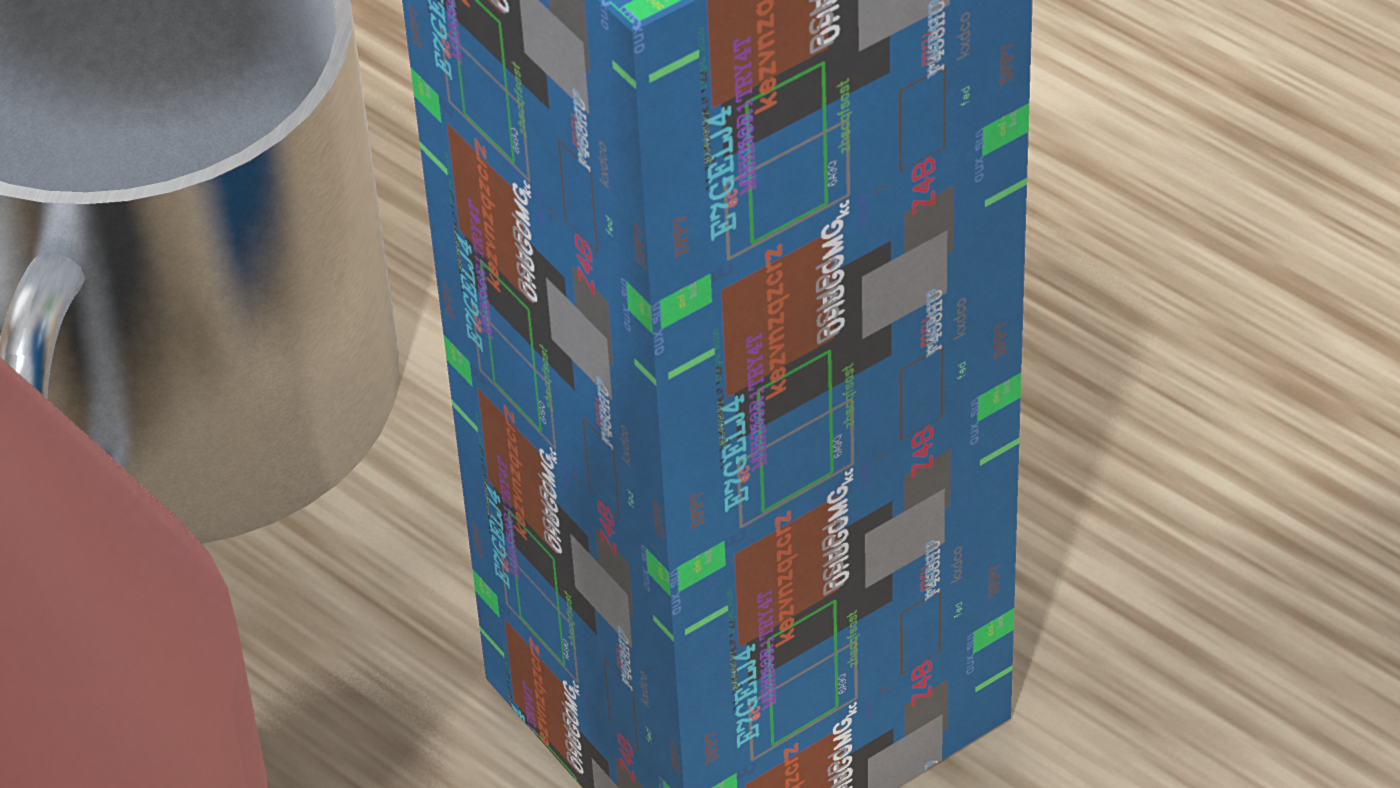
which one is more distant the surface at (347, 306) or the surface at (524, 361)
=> surface at (347, 306)
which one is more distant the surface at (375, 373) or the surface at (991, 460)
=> surface at (375, 373)
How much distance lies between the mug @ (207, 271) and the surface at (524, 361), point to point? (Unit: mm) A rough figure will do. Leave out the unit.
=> 96
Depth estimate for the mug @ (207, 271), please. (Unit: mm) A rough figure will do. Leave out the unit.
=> 728
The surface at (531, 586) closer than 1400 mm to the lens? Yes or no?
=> Yes.
